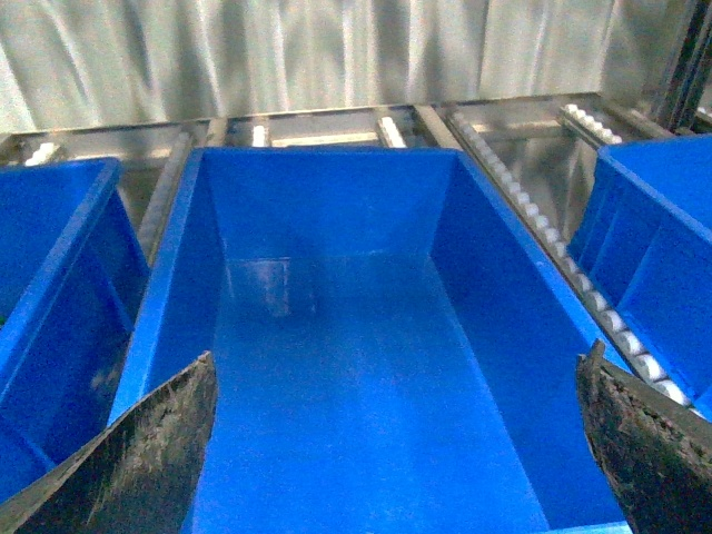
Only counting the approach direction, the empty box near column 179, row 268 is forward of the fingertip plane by 278 mm.
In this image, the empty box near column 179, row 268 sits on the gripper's left.
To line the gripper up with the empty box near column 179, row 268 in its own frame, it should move 172 mm to the left and 131 mm down.
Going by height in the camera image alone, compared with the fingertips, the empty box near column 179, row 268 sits higher.
